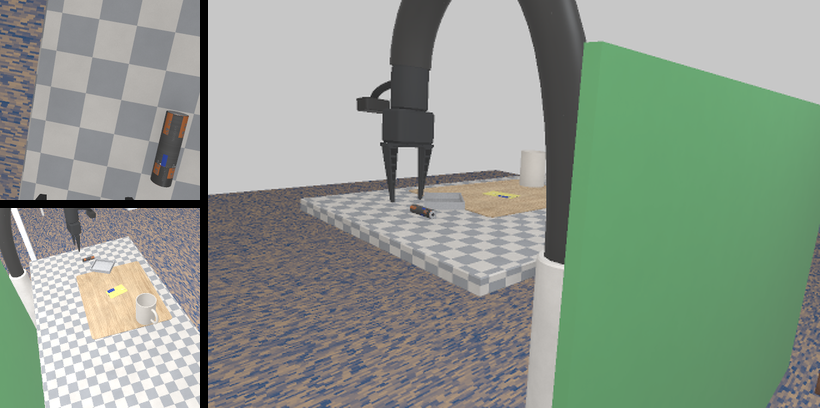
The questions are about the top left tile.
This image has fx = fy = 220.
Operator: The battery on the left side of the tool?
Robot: No.
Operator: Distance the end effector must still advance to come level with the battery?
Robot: Approx. 0.9 in.
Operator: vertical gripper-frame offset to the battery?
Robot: Up by 1.3 in.
